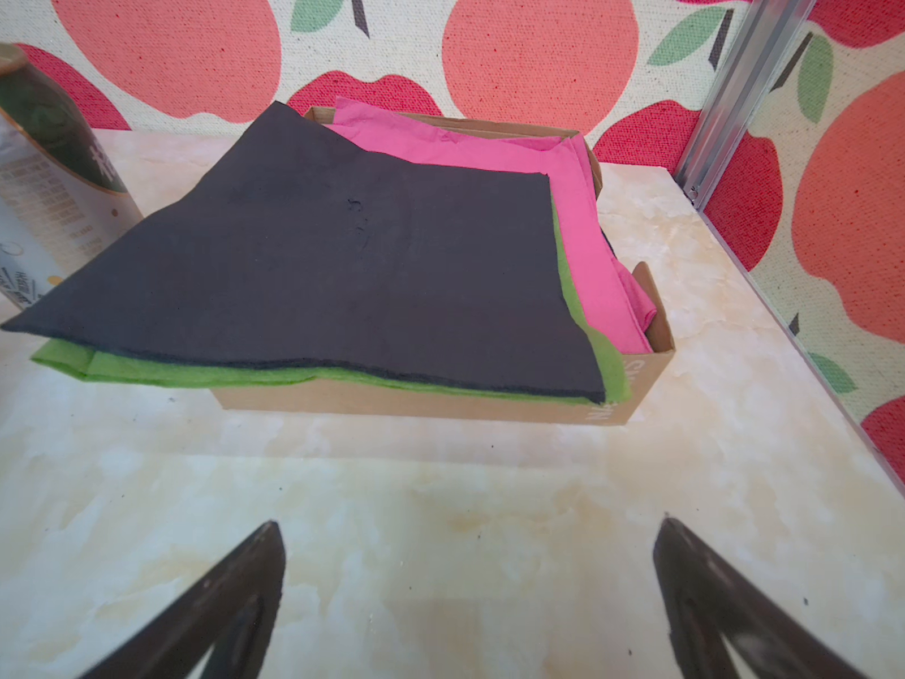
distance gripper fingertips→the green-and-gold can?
approx. 20.7 centimetres
